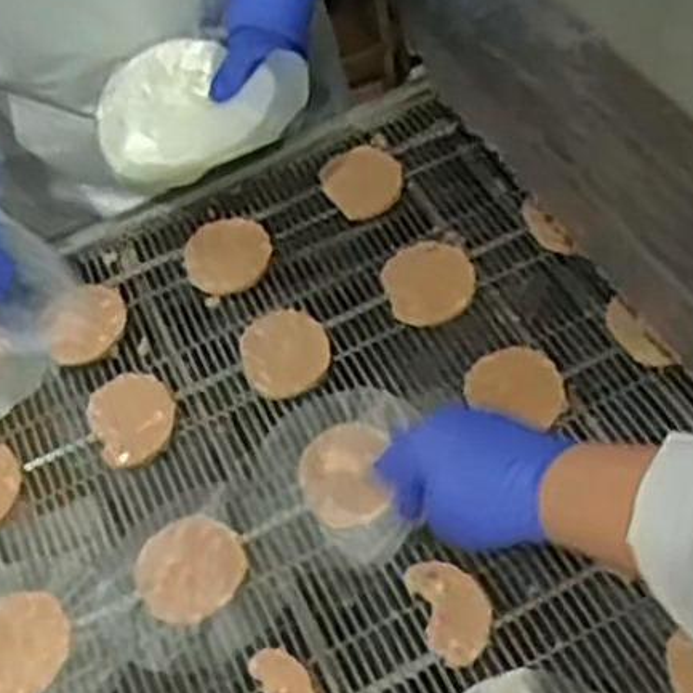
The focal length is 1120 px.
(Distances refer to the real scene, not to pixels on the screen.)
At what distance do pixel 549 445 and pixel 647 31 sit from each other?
0.220 metres

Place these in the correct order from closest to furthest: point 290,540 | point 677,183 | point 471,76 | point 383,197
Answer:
point 677,183 < point 290,540 < point 471,76 < point 383,197

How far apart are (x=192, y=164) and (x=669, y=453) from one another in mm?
436

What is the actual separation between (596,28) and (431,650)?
35.9 cm

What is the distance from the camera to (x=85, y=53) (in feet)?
2.952

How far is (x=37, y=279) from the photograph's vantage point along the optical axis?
0.853 meters

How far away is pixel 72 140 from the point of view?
1.005 meters

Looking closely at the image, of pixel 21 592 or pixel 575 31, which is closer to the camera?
pixel 575 31

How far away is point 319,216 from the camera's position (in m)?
0.864

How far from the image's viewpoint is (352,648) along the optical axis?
0.651m

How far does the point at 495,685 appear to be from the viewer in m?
0.601

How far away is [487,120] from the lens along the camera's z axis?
0.786m

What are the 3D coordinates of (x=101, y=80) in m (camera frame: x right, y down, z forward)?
(-0.192, -0.210, 0.918)

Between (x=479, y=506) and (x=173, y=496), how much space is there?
245 millimetres

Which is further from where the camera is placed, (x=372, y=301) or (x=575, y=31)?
(x=372, y=301)

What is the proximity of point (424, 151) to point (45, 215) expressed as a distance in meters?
0.378

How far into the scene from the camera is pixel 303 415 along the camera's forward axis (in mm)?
755

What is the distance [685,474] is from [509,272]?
335mm

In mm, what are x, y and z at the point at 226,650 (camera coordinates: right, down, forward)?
(-70, 179, 661)

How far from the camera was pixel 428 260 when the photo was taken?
80.4 centimetres

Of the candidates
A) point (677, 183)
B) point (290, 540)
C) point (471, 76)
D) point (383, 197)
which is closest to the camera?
point (677, 183)

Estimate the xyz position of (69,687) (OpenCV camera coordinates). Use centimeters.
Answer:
(-16.2, 20.1, 66.7)

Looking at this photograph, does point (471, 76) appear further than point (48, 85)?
No
